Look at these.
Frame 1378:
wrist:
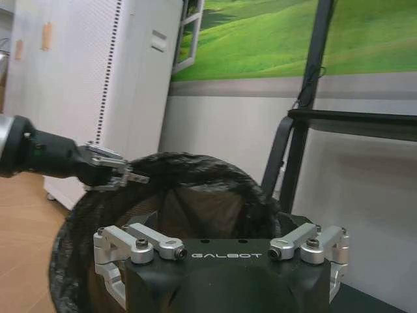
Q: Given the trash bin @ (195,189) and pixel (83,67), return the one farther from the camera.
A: pixel (83,67)
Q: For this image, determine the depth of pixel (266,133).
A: 110.4 cm
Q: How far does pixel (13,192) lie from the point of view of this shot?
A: 137.9 cm
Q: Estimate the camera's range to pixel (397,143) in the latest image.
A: 78.7 cm
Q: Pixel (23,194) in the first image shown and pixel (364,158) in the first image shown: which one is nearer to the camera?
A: pixel (364,158) in the first image shown
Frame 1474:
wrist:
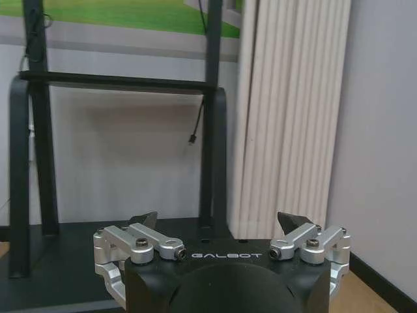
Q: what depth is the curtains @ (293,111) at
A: 88.8 cm
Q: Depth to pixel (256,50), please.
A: 82.9 cm
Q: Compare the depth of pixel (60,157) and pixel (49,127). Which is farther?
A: pixel (60,157)
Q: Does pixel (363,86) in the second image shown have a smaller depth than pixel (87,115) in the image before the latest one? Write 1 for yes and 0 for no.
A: 1
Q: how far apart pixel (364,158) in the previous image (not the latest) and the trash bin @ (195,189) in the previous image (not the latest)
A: 73.1 cm
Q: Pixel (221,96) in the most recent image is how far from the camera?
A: 74.8 cm
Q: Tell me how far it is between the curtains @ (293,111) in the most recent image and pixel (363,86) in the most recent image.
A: 23.6 cm
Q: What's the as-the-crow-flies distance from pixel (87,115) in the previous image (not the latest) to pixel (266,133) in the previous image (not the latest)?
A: 76.3 cm
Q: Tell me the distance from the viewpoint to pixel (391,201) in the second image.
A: 74.9 cm
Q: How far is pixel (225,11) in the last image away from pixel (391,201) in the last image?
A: 83.6 cm
